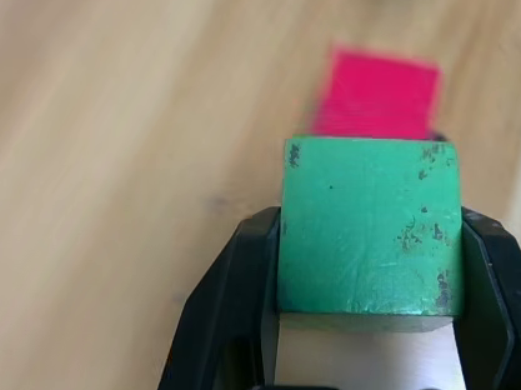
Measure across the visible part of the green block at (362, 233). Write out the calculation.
Physical size ≈ 3.8 cm
Opposite edges: (282, 230), (460, 237)
Size in pixels = √((460 − 282)² + (237 − 230)²) = 178 px
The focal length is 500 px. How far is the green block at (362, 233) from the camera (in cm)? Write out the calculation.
Depth = focal length × physical size ÷ size in pixels = 500 × 3.8 ÷ 178 = 10.7 cm
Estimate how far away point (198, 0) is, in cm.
24.6
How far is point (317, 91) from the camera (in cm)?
22.3
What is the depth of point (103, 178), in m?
0.209
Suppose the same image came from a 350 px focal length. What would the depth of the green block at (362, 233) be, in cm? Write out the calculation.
Depth = focal length × physical size ÷ size in pixels = 350 × 3.8 ÷ 178 = 7.5 cm
